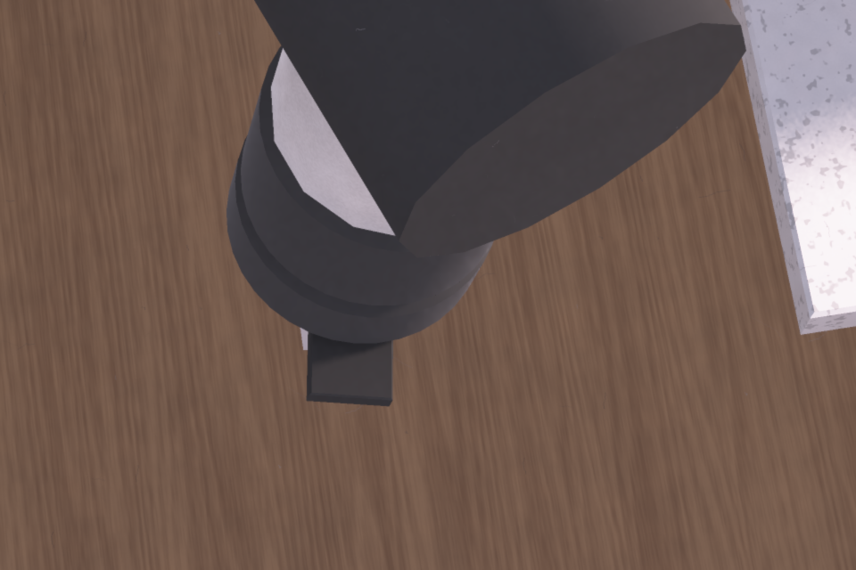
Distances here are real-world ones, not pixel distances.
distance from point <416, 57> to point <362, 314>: 0.14 m.
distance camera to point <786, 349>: 1.75 m.
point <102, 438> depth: 1.73 m.
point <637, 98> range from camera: 0.45 m.
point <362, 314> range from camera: 0.56 m.
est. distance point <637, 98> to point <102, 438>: 1.33 m.
